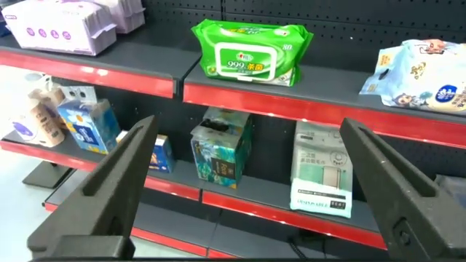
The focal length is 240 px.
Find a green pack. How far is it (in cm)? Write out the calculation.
Pixel: (251, 49)
Edges: (201, 50), (302, 56)
Apparent size = sqrt((302 - 201)^2 + (56 - 50)^2) = 101 px
Real size ≈ 18.9 cm
Distance = focal length * real size / apparent size = 240 * 18.9 / 101 = 44.9 cm
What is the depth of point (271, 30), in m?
0.42
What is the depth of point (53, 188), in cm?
122.6
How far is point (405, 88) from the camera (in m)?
0.40
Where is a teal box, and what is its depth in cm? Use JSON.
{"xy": [222, 149], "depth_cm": 64.2}
